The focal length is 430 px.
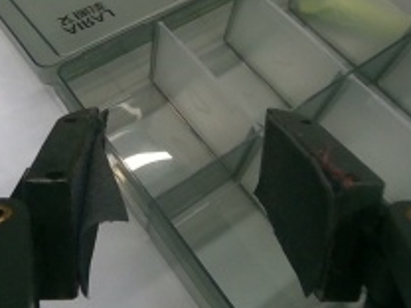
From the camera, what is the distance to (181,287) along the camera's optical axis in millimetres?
218

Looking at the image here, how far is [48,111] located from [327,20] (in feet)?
0.632

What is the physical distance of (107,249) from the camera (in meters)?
0.214

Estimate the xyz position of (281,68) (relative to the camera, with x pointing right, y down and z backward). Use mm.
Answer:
(46, -53, -270)

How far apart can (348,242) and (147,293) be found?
5.77 inches

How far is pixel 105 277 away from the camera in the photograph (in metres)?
0.205

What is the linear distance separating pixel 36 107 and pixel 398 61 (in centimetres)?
22.6

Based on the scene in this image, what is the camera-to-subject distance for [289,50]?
262 mm

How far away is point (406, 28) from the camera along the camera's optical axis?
0.268 meters

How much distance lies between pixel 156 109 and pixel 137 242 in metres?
0.081

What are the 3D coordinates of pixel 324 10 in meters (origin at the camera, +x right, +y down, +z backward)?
(0.078, -0.096, -0.293)

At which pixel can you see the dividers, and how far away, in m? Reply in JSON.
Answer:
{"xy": [196, 97], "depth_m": 0.243}

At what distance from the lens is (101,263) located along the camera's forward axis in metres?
0.209

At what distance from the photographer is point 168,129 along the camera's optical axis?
25.3 centimetres

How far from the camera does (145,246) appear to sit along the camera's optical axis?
22.3 centimetres
